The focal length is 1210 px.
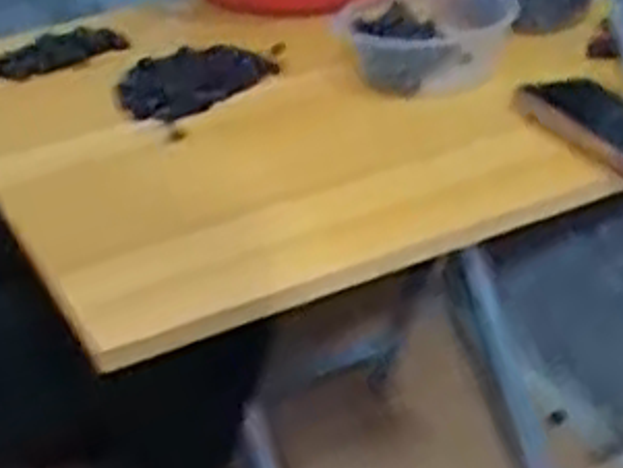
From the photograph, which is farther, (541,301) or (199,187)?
(541,301)

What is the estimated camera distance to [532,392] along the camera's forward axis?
1350 mm

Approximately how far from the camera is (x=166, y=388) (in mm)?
1019

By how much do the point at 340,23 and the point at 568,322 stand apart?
444 millimetres

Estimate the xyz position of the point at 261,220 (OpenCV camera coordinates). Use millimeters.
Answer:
(-33, -9, 811)

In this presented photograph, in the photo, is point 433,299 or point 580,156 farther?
point 433,299

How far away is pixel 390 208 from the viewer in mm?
826

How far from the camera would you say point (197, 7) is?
1.092m

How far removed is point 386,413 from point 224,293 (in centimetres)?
65.0

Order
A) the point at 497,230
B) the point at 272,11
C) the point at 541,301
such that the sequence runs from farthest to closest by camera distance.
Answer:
1. the point at 541,301
2. the point at 272,11
3. the point at 497,230

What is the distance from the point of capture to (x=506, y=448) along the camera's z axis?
1367 millimetres

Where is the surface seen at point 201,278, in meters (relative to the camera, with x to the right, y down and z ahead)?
(-0.069, 0.028, 0.761)

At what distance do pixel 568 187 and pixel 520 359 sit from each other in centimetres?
55.0

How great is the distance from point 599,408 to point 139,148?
0.679 meters

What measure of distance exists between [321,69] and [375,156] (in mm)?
178

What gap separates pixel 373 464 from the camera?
4.354ft

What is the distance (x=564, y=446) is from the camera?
1363 millimetres

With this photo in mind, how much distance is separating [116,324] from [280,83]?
0.370 metres

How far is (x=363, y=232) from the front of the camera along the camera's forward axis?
78.4 cm

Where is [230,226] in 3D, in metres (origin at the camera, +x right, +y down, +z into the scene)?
(-0.054, -0.005, 0.813)

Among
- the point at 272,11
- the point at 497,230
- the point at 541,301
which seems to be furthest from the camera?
the point at 541,301

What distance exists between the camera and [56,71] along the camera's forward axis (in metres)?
1.080

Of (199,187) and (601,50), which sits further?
(601,50)
